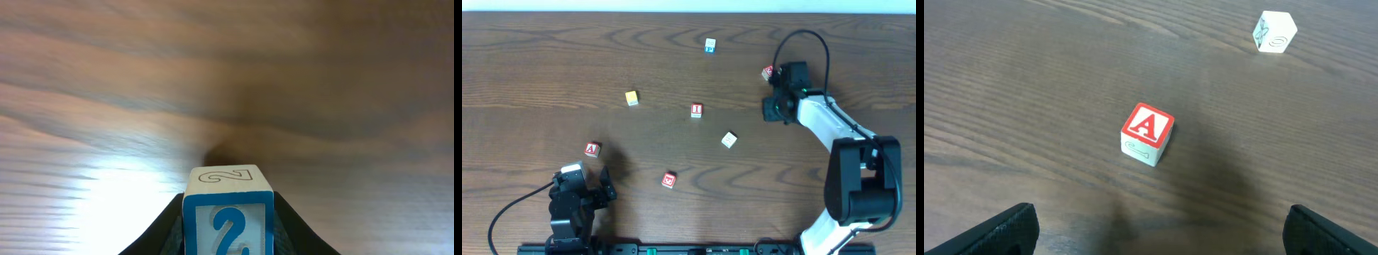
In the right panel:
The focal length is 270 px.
Which is more close to camera, the surface at <1193, 187> or the surface at <925, 44>? Answer in a sentence.

That would be the surface at <1193, 187>.

Tell me how much more distant the surface at <1345, 58> is than the surface at <1050, 105>. Measure in centimeters. Tell me briefly.

Close to 6.5 cm.

How far is the surface at <1262, 144> from where the picture was taken, in centimeters? Answer in a sentence.

It's roughly 22.6 cm from the lens.

I need to know if the pale cube at <1274, 32> is closer than 40 cm to the camera. Return a boolean.

true

Give me the range from the camera to the surface at <1376, 165>. Measure in centimeters. Tell me briefly.

Around 22.4 cm.

Along the viewing direction, how far away is the surface at <1162, 164>, in centimeters? Tell me briefly.

About 20.9 cm.

Calculate the distance from the pale cube at <1274, 32> to the surface at <1345, 58>. Measure in centimeters. Answer in a sentence.

I get 10.0 cm.

Taking depth into account, what's the distance between the surface at <925, 44> and the surface at <1262, 144>, in centimeters? Tell me briefly.

Estimated: 31.6 cm.

